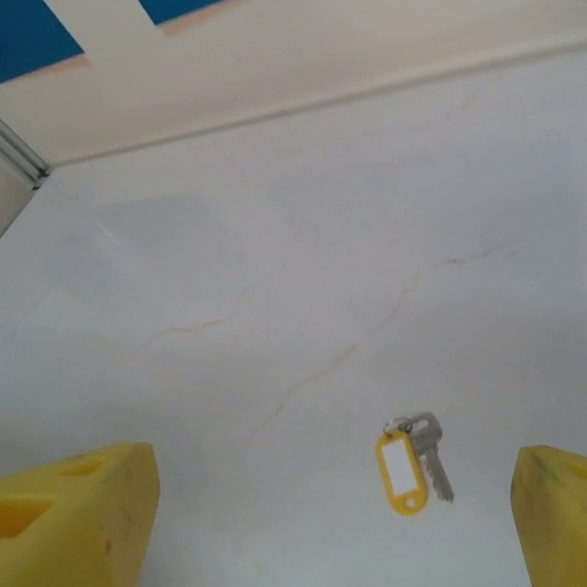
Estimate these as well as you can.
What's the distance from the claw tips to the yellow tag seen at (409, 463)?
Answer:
21.6 centimetres
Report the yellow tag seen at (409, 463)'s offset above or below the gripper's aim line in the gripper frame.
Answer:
down by 15.1 centimetres
